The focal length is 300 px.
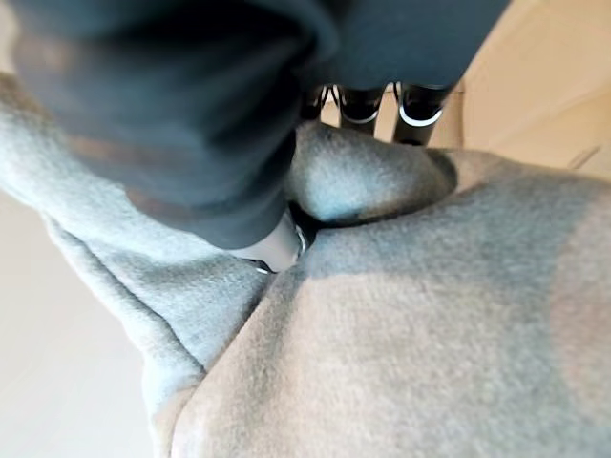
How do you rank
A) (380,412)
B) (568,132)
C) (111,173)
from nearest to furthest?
(111,173)
(380,412)
(568,132)

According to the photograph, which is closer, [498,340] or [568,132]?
[498,340]

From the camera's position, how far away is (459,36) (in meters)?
0.062

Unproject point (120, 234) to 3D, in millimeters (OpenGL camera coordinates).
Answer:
(-52, 3, -91)

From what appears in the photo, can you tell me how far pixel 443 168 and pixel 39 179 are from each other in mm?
119

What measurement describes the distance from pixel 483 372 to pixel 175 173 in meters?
0.092

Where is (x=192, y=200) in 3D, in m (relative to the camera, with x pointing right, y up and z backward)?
(-0.023, 0.010, -0.069)

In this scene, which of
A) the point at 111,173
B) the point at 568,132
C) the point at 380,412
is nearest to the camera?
the point at 111,173

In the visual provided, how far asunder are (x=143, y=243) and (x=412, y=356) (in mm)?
89

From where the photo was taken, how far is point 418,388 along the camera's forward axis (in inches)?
3.33

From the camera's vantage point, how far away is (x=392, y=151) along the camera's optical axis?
94mm

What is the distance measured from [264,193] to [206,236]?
0.067 ft

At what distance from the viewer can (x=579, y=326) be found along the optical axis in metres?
0.079

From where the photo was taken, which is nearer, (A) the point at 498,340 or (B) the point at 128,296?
(A) the point at 498,340

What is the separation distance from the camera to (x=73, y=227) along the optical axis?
0.291 ft

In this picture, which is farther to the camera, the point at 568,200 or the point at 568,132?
the point at 568,132

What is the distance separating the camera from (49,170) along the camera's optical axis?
3.06 inches

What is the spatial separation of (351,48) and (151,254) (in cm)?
8.2

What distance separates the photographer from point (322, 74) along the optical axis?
0.071 meters

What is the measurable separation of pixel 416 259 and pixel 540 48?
620 mm

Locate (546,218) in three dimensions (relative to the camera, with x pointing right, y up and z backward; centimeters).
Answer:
(7.5, 0.7, -8.9)

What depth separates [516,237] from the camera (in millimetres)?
90

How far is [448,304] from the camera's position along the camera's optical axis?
0.298ft
